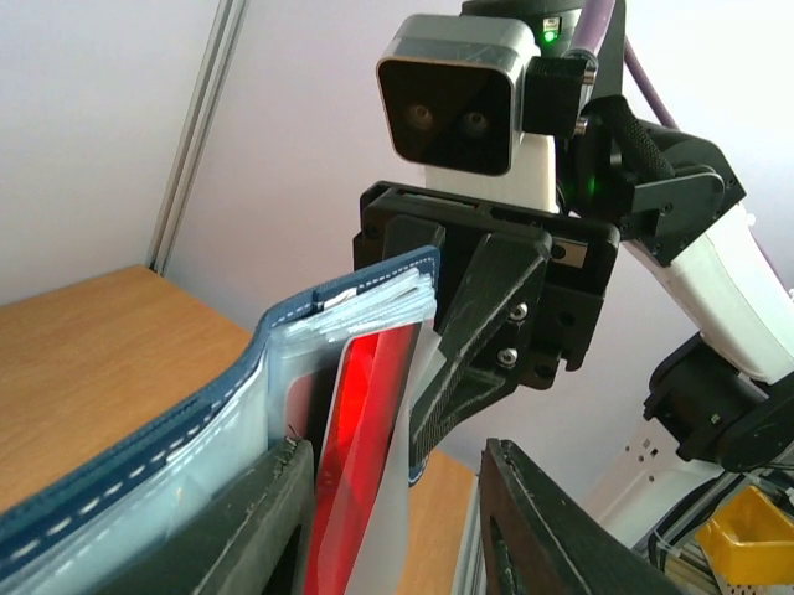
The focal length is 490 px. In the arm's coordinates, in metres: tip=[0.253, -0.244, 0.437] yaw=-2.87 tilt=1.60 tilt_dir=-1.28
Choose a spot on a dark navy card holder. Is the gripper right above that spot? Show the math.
Dark navy card holder: at (47, 517)
Spot straight below the gripper: (348, 543)
Offset right in the image ~ -0.044 m
Offset up in the image ~ -0.039 m (as if seen from straight overhead; perspective puts the point's pixel above the landing spot)
Image right, in the arm's axes = (cos(yaw), sin(yaw)) = (cos(-2.87), sin(-2.87)) = (-0.963, -0.268)
Image up, in the arm's axes = (-sin(yaw), cos(yaw)) = (0.268, -0.963)
Move = offset right * image right + offset up * image up = -0.044 * (-0.963, -0.268) + (-0.039) * (0.268, -0.963) = (0.032, 0.049) m
Goal = tip + move = (0.253, -0.244) + (0.032, 0.049) = (0.285, -0.195) m
Distance to move = sqrt(0.032**2 + 0.049**2) = 0.059 m
Lined up (within 0.02 m)? 0.059 >= 0.02, so no
